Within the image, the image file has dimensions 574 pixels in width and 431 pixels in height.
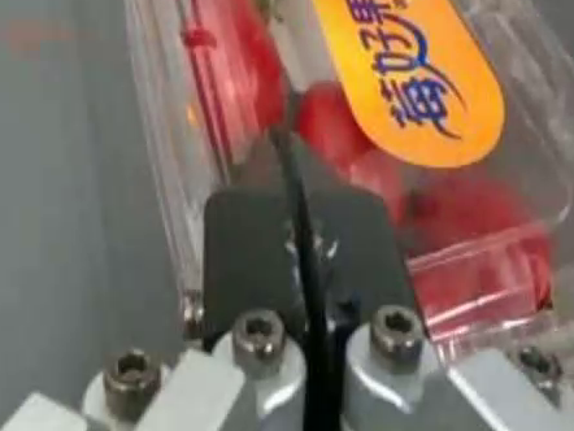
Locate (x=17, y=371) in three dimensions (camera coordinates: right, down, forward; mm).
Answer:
(-50, 22, 115)

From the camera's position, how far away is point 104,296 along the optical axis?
0.129 metres

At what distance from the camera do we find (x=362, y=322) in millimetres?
99

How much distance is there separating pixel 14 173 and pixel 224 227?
5.3 cm

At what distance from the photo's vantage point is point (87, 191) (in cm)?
13.9

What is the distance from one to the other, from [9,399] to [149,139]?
59 millimetres

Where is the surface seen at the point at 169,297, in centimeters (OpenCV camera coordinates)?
(-2.6, 1.3, 13.5)

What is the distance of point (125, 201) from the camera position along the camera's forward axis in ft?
0.466

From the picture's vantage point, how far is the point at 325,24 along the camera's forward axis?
0.154 meters

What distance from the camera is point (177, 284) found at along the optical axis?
13.7 cm

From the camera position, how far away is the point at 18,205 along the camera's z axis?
0.428 ft

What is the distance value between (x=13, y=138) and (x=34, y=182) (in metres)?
0.010

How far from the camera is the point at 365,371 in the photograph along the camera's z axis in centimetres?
9.2

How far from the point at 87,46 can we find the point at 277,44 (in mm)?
50

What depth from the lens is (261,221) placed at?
0.115 m

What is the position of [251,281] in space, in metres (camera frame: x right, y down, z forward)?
(-0.006, 0.008, 0.103)
